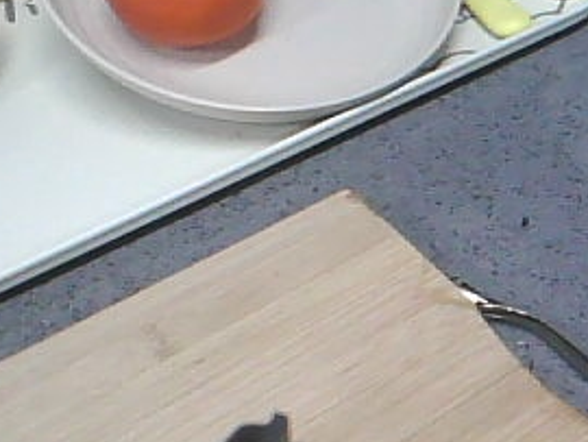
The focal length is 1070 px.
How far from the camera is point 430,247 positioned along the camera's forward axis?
1.393 feet

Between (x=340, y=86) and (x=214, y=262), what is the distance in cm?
13.2

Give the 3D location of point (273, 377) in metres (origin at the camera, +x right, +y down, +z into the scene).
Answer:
(-0.007, 0.053, 0.366)

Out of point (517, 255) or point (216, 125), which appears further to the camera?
point (216, 125)

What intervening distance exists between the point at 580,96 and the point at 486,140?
54 mm

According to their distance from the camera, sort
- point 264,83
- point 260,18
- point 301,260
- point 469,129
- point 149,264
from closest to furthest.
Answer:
point 301,260, point 149,264, point 469,129, point 264,83, point 260,18

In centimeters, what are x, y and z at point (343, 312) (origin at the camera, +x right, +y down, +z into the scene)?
(1.7, 3.3, 38.4)

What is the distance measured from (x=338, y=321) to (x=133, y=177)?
13.4 centimetres

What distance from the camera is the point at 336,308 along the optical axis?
15.19 inches

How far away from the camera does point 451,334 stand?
370 mm

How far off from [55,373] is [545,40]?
0.933 feet

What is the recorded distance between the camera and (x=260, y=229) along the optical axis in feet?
1.452

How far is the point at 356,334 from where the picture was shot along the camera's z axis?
375mm

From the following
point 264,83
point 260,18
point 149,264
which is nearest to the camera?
point 149,264

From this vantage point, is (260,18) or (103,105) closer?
(103,105)

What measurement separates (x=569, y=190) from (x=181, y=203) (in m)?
0.160

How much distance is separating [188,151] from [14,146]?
0.077 m

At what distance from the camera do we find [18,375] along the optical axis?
38.1 cm

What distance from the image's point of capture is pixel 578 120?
1.550 feet

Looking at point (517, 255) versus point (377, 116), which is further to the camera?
point (377, 116)

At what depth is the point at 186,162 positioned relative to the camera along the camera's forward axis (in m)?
0.474

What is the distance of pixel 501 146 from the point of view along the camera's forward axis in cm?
46.5

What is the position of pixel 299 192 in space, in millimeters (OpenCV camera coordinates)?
(2, -12, 457)
